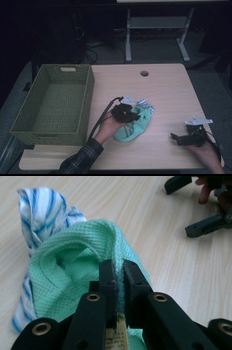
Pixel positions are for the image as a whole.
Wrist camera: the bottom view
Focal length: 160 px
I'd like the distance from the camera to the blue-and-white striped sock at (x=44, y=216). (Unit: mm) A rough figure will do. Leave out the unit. 100
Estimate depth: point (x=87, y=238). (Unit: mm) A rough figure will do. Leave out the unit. 100
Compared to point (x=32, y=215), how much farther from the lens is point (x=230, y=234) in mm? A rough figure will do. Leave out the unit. 164
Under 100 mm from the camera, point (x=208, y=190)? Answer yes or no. no
